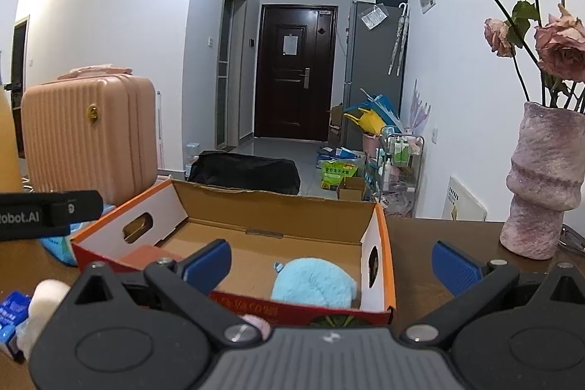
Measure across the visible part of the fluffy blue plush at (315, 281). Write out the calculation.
True span ≈ 8.4 cm
Endpoints: (275, 277), (356, 286)
Span in the image = √((356 - 275)² + (286 - 277)²) = 81 px
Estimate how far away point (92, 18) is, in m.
2.218
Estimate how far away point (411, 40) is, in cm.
248.9
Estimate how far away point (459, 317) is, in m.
0.061
